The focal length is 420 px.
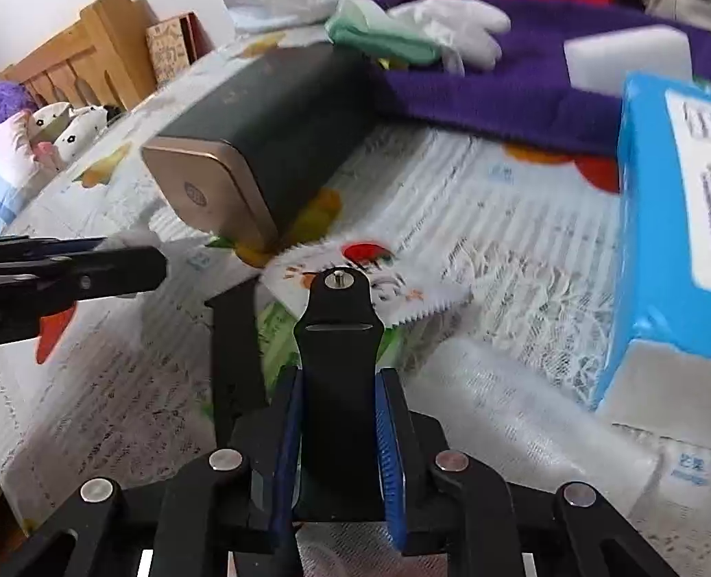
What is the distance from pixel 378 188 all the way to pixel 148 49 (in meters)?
0.92

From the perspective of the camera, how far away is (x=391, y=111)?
0.25 metres

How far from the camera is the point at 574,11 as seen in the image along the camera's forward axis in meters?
0.29

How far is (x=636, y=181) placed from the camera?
120 mm

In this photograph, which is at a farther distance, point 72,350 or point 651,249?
point 72,350

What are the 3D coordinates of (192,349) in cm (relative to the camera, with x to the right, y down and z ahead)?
(-7.6, 2.9, 18.5)

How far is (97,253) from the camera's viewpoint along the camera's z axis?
14.2 centimetres

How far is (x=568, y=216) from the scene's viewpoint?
0.613 feet

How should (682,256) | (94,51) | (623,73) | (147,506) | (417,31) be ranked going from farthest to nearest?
1. (94,51)
2. (417,31)
3. (623,73)
4. (682,256)
5. (147,506)

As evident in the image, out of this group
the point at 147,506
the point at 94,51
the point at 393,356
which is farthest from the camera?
the point at 94,51

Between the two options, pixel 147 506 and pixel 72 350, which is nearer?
pixel 147 506

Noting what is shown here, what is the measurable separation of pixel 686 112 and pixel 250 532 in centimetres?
20.8

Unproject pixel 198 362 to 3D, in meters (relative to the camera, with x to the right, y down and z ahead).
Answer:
(-0.071, 0.034, 0.180)

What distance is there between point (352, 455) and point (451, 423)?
1.78 inches

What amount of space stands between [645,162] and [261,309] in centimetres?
15.5

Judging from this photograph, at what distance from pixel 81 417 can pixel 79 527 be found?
14.8 cm

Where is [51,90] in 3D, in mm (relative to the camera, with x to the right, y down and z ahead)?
(-1105, -715, 1119)

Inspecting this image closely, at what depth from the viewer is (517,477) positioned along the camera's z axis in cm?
12.2

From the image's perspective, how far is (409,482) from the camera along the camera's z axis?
7.4 cm

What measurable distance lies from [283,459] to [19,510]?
185 mm

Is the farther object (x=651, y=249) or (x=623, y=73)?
(x=623, y=73)

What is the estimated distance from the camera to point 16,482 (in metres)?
0.15

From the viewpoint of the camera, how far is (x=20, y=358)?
0.21m
